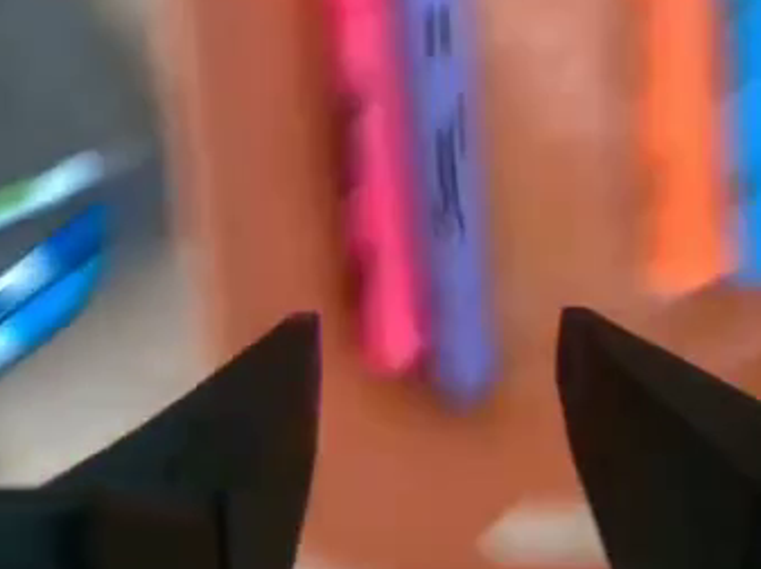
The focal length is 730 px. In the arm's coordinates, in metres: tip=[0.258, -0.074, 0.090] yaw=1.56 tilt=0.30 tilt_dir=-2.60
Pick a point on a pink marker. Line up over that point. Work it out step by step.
Pink marker: pixel (364, 120)
Spot straight below the gripper: (454, 247)
Gap right in the picture ≈ -0.023 m
Gap up in the picture ≈ 0.035 m
Picture right, in the arm's axes = (cos(yaw), sin(yaw)) = (cos(1.56), sin(1.56)) = (0.011, 1.000)
Picture up, in the arm's axes = (-sin(yaw), cos(yaw)) = (-1.000, 0.011)
Move = gap right × picture right + gap up × picture up = -0.023 × (0.011, 1.000) + 0.035 × (-1.000, 0.011) = (-0.035, -0.023) m
Target = tip + move = (0.258, -0.074) + (-0.035, -0.023) = (0.223, -0.097) m
Distance to move = √((-0.035)² + (-0.023)²) = 0.042 m
Lined up before the move (within 0.02 m)? 0.042 ≥ 0.02, so no
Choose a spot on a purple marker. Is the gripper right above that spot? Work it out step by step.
Purple marker: pixel (441, 143)
Spot straight below the gripper: (454, 247)
Gap right in the picture ≈ -0.003 m
Gap up in the picture ≈ 0.028 m
Picture right, in the arm's axes = (cos(yaw), sin(yaw)) = (cos(1.56), sin(1.56)) = (0.011, 1.000)
Picture up, in the arm's axes = (-sin(yaw), cos(yaw)) = (-1.000, 0.011)
Move = gap right × picture right + gap up × picture up = -0.003 × (0.011, 1.000) + 0.028 × (-1.000, 0.011) = (-0.028, -0.003) m
Target = tip + move = (0.258, -0.074) + (-0.028, -0.003) = (0.230, -0.077) m
Distance to move = √((-0.028)² + (-0.003)²) = 0.028 m
Lined up (within 0.02 m)? 0.028 ≥ 0.02, so no
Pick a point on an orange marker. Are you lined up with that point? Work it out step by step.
Orange marker: pixel (658, 30)
Spot straight below the gripper: (454, 247)
Gap right in the picture ≈ 0.051 m
Gap up in the picture ≈ 0.058 m
Picture right, in the arm's axes = (cos(yaw), sin(yaw)) = (cos(1.56), sin(1.56)) = (0.011, 1.000)
Picture up, in the arm's axes = (-sin(yaw), cos(yaw)) = (-1.000, 0.011)
Move = gap right × picture right + gap up × picture up = 0.051 × (0.011, 1.000) + 0.058 × (-1.000, 0.011) = (-0.057, 0.052) m
Target = tip + move = (0.258, -0.074) + (-0.057, 0.052) = (0.201, -0.022) m
Distance to move = √((-0.057)² + 0.052²) = 0.077 m
Lined up (within 0.02 m)? 0.077 ≥ 0.02, so no
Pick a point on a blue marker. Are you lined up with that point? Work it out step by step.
Blue marker: pixel (759, 30)
Spot straight below the gripper: (454, 247)
Gap right in the picture ≈ 0.075 m
Gap up in the picture ≈ 0.057 m
Picture right, in the arm's axes = (cos(yaw), sin(yaw)) = (cos(1.56), sin(1.56)) = (0.011, 1.000)
Picture up, in the arm's axes = (-sin(yaw), cos(yaw)) = (-1.000, 0.011)
Move = gap right × picture right + gap up × picture up = 0.075 × (0.011, 1.000) + 0.057 × (-1.000, 0.011) = (-0.056, 0.076) m
Target = tip + move = (0.258, -0.074) + (-0.056, 0.076) = (0.202, 0.002) m
Distance to move = √((-0.056)² + 0.076²) = 0.094 m
Lined up (within 0.02 m)? 0.094 ≥ 0.02, so no
